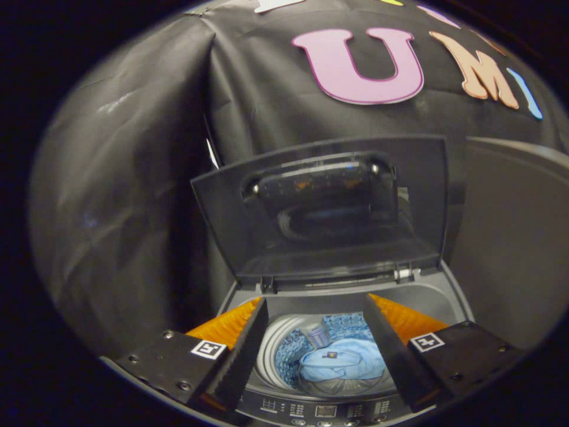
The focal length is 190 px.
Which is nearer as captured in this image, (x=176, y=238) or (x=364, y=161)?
(x=364, y=161)

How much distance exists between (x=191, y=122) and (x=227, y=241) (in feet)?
0.954

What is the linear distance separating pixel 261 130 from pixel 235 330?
1.460 ft

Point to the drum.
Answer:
(279,350)

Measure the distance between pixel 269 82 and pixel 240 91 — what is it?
7.4 centimetres

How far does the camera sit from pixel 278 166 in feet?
0.777

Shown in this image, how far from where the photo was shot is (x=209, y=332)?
3.39 inches

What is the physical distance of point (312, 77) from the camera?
13.21 inches

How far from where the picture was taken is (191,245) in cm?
35.0

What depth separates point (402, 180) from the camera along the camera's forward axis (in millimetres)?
207

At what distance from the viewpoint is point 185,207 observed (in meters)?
0.344

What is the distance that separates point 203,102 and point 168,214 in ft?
0.957

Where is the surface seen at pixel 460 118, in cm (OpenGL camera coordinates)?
(41.0, 28.4, -26.5)

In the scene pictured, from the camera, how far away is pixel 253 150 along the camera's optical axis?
0.440 m

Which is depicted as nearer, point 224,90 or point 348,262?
point 348,262

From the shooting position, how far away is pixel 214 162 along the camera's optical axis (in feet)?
1.400

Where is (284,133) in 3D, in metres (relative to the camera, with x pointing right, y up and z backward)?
(-0.006, 0.216, -0.422)

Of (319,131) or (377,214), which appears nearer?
(377,214)
